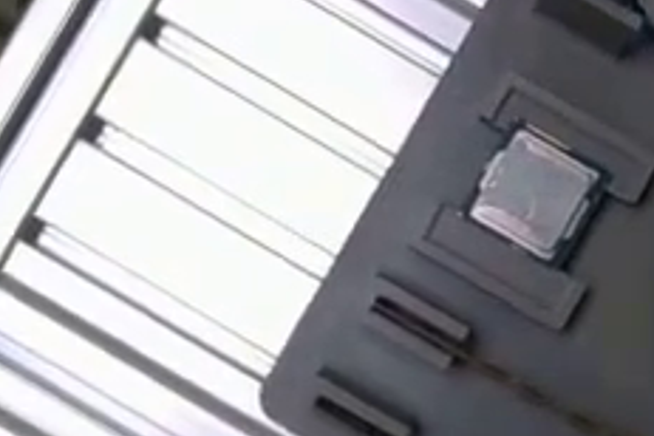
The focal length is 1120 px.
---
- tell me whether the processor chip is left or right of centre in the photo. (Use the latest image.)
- Right.
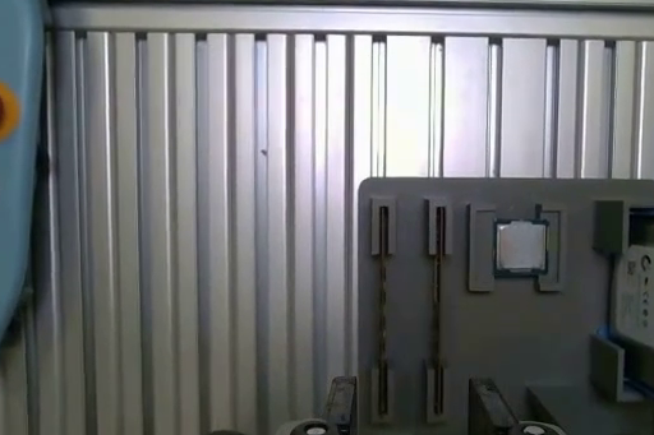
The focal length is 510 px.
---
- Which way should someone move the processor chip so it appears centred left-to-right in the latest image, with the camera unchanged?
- Left.
